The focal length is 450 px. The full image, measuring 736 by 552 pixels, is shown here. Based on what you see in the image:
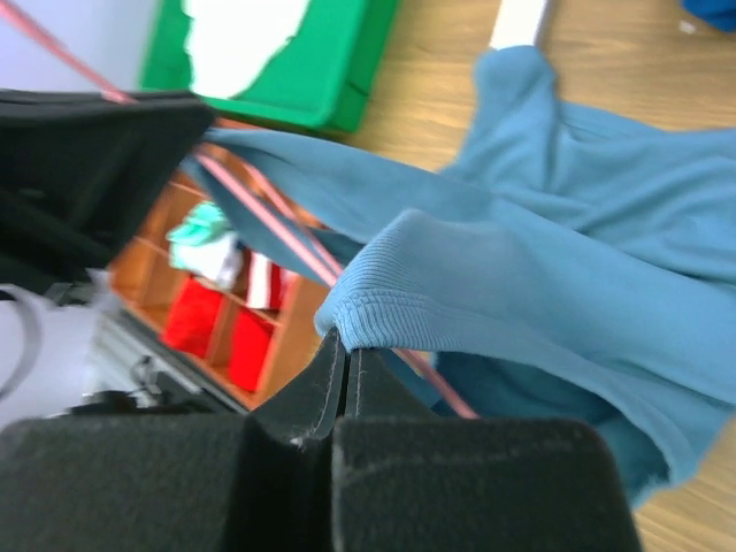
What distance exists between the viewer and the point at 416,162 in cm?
40.8

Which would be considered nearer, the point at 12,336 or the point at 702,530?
the point at 702,530

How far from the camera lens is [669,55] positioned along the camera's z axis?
0.987 ft

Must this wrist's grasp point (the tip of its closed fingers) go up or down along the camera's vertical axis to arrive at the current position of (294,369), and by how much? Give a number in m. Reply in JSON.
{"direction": "down", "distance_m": 0.072}

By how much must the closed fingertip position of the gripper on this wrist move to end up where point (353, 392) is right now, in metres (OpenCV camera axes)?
(0.003, 0.003, -0.058)

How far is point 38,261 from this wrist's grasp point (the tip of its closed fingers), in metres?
0.130

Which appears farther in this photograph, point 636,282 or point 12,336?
point 12,336

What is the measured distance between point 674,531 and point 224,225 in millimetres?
426

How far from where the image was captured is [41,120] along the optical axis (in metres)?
0.163

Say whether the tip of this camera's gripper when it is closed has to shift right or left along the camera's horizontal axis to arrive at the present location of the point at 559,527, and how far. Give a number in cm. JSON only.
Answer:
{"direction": "right", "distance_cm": 1.8}

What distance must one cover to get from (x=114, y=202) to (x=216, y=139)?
0.185ft

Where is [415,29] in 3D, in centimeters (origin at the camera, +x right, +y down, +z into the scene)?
(4.2, -23.5, 42.3)

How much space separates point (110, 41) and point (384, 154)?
1.559 feet

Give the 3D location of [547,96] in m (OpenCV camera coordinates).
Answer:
(0.129, -0.133, 0.326)

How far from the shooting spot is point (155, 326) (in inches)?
21.49

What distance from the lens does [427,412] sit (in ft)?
0.264

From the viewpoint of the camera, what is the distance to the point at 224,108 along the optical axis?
0.482m

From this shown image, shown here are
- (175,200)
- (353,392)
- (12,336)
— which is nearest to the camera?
(353,392)

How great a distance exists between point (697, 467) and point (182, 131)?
1.086ft

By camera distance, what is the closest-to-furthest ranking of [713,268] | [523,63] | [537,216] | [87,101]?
[87,101], [713,268], [537,216], [523,63]

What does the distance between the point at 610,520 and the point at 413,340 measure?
0.360 feet

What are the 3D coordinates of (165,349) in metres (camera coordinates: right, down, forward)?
(-0.285, 0.097, 0.620)

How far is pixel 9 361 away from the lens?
2.121 feet

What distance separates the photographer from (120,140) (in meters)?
0.186

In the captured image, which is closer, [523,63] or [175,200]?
[523,63]

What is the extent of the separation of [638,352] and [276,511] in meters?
0.268

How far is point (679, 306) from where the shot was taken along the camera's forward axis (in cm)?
25.5
